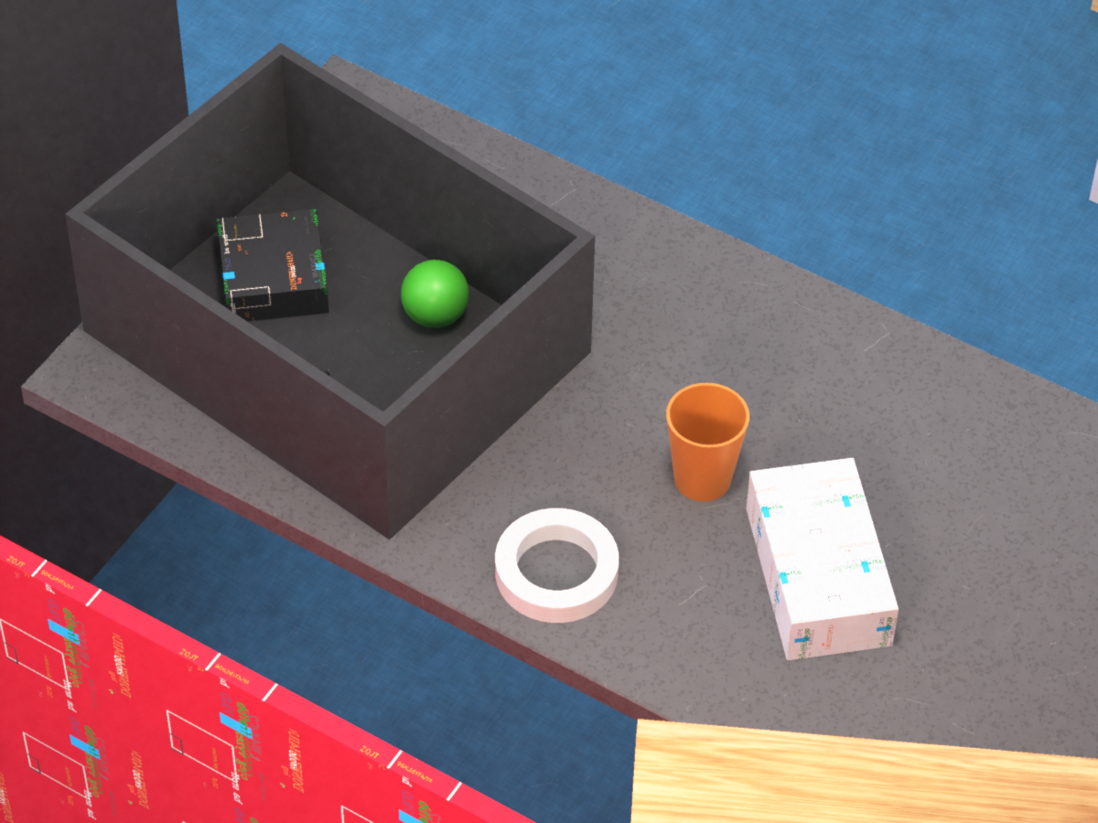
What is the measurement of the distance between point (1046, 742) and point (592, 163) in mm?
1708

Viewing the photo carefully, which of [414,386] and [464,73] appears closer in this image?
[414,386]

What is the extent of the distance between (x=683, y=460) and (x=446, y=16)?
173.1cm

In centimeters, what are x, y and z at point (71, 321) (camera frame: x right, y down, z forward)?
(-53.8, -10.2, 361.1)

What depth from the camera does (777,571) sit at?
2904mm

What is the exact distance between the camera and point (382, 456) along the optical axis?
290.0 cm

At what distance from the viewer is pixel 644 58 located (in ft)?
14.854

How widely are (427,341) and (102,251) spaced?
33.8cm

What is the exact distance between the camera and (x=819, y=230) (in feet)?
14.186

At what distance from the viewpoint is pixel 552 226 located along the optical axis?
9.928 ft

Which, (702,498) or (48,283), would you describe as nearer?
(702,498)

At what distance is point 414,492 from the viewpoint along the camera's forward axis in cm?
298.3

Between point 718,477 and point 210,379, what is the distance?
19.26 inches

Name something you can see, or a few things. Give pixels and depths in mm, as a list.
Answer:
- ball (435, 293): 3106 mm
- box (273, 265): 3151 mm

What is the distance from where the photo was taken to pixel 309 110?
10.452ft

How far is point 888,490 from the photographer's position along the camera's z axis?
3.038 meters

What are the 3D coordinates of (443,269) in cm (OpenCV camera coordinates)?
(-10.3, -13.9, 311.7)

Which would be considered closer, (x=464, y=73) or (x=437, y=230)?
(x=437, y=230)
